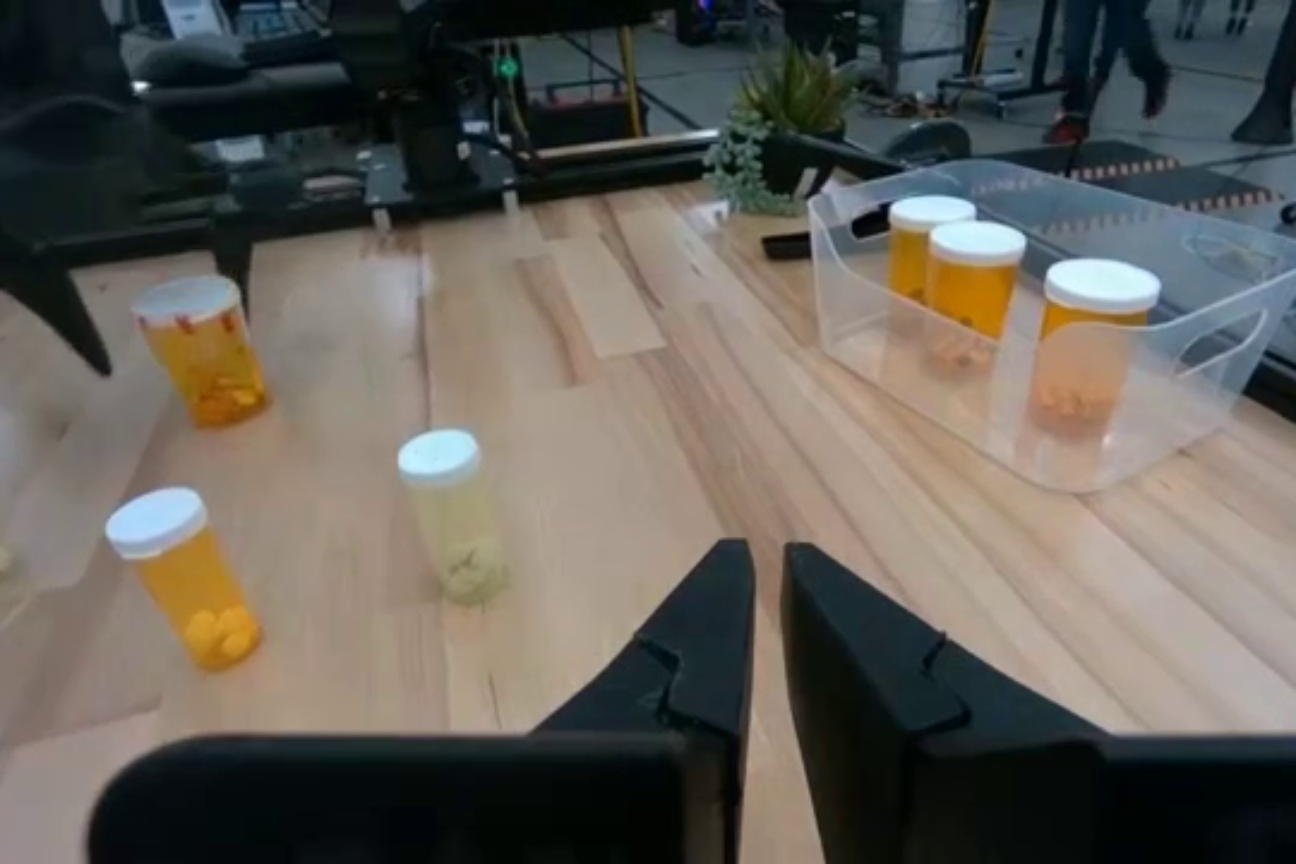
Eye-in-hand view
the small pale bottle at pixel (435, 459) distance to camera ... 27 cm
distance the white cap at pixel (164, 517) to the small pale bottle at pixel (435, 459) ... 8 cm
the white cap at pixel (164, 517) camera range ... 24 cm
